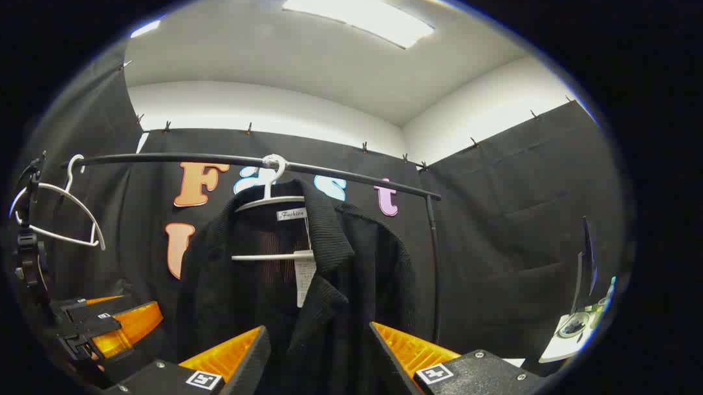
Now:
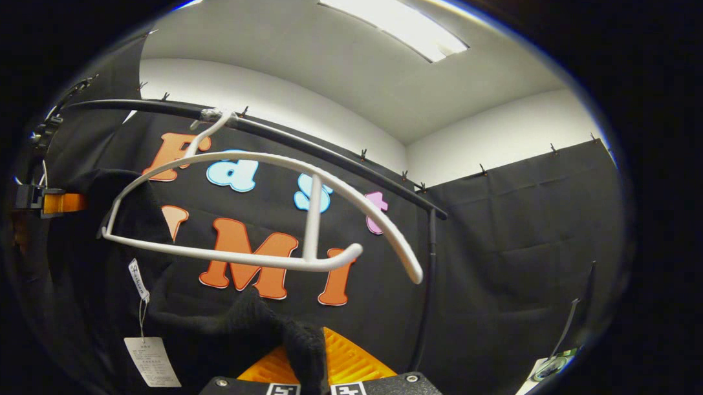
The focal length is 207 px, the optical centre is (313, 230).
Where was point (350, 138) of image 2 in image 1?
[349, 132]
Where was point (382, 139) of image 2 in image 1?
[378, 127]
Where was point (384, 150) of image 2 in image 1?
[382, 137]
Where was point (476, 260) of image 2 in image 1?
[484, 227]
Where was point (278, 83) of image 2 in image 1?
[266, 91]
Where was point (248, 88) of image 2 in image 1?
[242, 101]
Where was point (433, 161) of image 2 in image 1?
[428, 140]
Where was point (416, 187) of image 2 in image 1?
[418, 166]
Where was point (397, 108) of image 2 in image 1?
[383, 94]
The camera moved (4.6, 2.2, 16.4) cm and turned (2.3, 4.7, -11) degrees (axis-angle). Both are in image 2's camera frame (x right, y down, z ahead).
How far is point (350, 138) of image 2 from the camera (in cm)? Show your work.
Match in image 1: (349, 132)
Lens distortion: too large to triangulate
Depth by eye ≈ 209.1 cm
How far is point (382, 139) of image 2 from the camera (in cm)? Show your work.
Match in image 1: (378, 127)
Lens distortion: too large to triangulate
Depth by eye ≈ 236.3 cm
